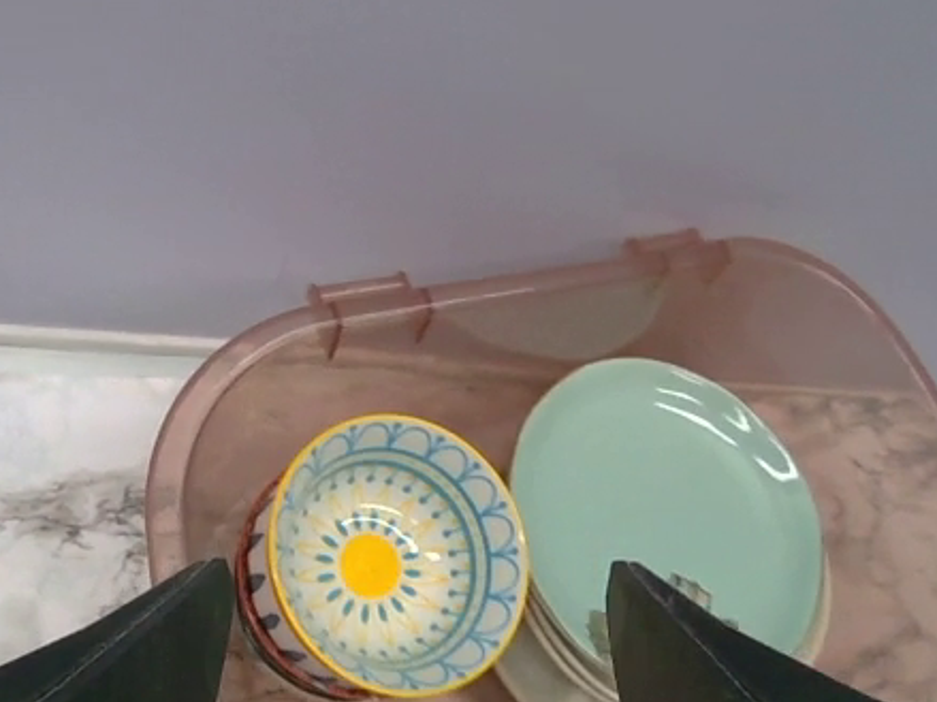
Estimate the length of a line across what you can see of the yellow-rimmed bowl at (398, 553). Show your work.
Physical span ≈ 12.3 cm
Edges: (382, 414), (413, 696)
Span in the image = sqrt((413 - 382)^2 + (696 - 414)^2) = 284 px
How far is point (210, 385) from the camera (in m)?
0.315
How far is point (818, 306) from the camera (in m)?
0.465
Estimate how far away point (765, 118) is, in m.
0.376
